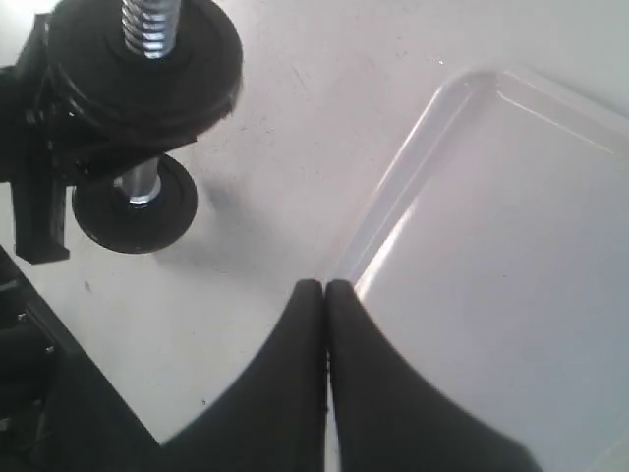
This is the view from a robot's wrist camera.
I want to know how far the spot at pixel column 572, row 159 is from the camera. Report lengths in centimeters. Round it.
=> 24
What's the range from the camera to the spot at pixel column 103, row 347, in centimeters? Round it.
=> 51
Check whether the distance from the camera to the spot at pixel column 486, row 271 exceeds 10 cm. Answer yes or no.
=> Yes
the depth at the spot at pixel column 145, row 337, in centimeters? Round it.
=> 46
